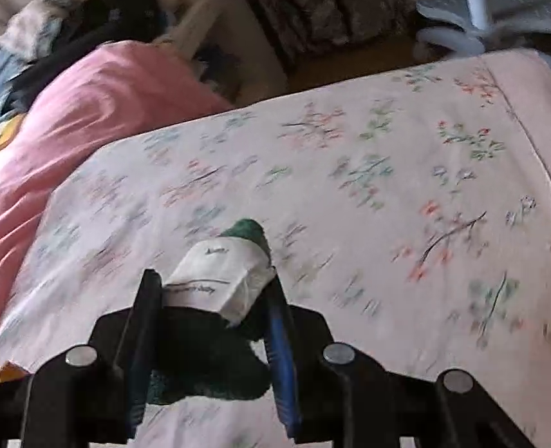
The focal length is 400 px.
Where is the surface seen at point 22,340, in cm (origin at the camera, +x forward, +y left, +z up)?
(29.7, 22.4, -11.3)

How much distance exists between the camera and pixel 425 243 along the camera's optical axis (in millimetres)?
220

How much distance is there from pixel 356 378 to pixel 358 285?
0.501 ft

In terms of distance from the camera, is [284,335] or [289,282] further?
[289,282]

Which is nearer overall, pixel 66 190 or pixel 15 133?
pixel 66 190

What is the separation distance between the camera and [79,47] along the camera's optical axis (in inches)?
24.46

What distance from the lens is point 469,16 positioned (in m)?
0.700

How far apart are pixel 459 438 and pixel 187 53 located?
2.666 feet

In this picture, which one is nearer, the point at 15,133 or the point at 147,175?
the point at 147,175

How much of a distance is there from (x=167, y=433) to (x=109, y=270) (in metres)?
0.160

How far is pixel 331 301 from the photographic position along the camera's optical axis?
0.738 ft

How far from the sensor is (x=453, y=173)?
0.782 feet

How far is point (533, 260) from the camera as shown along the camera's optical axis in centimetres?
18.2

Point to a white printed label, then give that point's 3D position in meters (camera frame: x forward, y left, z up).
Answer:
(220, 284), at (0.107, 0.015, -0.017)

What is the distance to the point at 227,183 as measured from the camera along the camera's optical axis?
32.2cm

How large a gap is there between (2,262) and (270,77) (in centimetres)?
93.1

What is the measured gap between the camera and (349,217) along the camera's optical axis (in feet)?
0.835

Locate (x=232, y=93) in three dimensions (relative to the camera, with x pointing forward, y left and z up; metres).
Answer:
(0.990, 0.107, 0.338)
